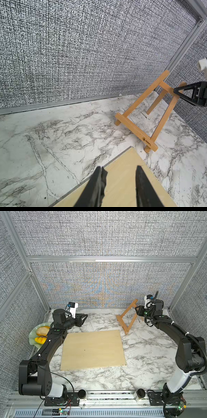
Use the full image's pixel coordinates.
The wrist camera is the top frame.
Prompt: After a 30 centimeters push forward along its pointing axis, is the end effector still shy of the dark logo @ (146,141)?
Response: no

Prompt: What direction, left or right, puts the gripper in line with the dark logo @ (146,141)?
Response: right

